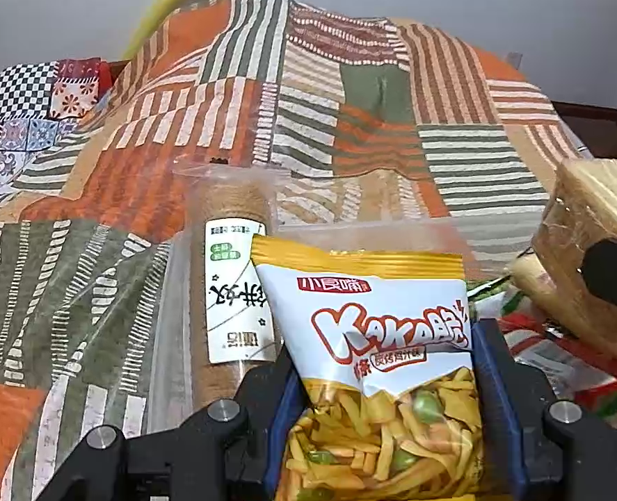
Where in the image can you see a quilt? (119, 301)
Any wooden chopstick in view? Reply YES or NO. NO
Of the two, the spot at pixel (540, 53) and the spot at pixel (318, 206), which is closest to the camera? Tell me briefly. the spot at pixel (318, 206)
